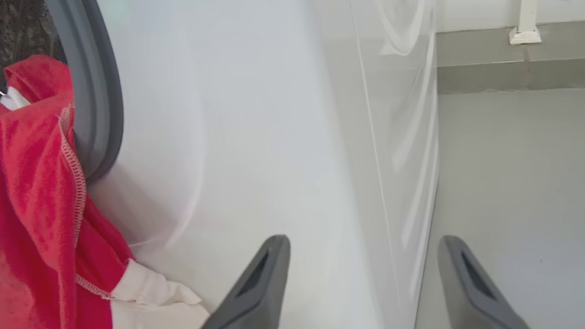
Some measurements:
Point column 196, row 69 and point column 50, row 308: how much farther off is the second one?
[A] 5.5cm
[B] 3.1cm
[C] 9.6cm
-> [C] 9.6cm
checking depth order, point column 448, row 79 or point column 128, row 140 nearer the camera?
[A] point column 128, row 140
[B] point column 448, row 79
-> [A] point column 128, row 140
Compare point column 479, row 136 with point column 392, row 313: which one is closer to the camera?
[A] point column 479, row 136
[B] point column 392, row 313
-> [B] point column 392, row 313
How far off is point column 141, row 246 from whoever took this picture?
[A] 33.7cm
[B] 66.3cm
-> [A] 33.7cm
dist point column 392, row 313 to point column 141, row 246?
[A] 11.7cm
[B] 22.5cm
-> [B] 22.5cm
